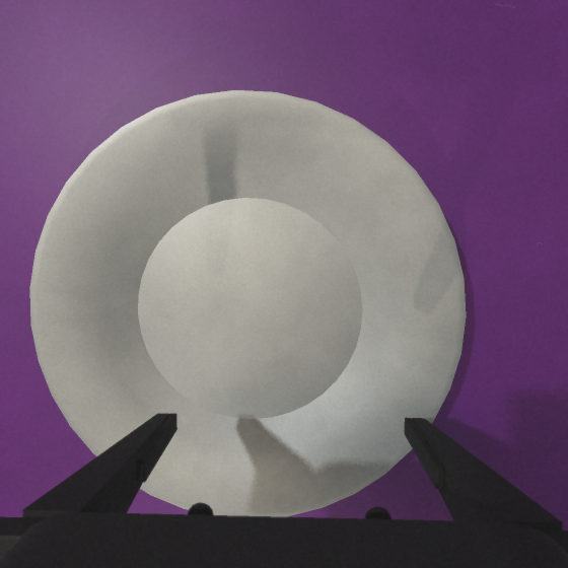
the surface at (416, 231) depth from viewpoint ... 6.3 in.
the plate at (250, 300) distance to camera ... 7.0 in.
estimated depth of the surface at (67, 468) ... 7.8 in.
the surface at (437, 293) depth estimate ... 6.4 in.
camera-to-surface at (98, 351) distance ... 6.9 in.
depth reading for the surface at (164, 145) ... 6.3 in.
